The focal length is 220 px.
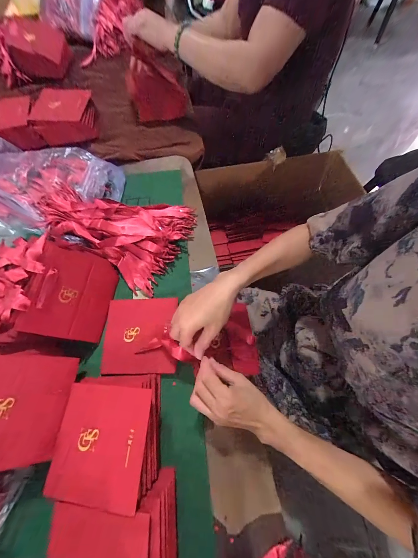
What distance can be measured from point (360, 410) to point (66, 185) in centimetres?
74.3

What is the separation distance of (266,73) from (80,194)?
59.8 centimetres

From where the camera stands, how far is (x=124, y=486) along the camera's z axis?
0.958 ft

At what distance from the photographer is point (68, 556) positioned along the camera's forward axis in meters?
0.28

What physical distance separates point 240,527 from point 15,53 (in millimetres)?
1316

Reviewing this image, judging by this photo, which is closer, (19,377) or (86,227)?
(19,377)

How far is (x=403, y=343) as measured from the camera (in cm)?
22.9

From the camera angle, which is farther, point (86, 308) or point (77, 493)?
point (86, 308)

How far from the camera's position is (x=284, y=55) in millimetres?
572

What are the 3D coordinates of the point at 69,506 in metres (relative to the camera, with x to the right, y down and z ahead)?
(-0.189, 0.309, 0.298)

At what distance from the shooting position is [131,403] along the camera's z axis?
0.33 metres

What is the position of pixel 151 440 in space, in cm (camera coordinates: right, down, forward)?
(-8.6, 24.2, 32.8)

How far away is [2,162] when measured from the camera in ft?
1.74

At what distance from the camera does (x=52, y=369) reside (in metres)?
0.35

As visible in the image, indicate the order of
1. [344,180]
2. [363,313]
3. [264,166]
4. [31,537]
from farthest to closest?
[344,180], [264,166], [31,537], [363,313]

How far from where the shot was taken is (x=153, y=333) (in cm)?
42.2

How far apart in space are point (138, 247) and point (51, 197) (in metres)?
0.21

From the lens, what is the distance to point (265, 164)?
718 mm

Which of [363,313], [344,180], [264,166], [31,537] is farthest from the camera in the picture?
[344,180]

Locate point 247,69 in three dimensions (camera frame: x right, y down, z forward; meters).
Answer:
(0.097, -0.534, 0.560)

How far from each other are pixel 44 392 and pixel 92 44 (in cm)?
121.4

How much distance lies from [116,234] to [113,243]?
0.02 metres

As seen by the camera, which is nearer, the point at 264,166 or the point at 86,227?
the point at 86,227
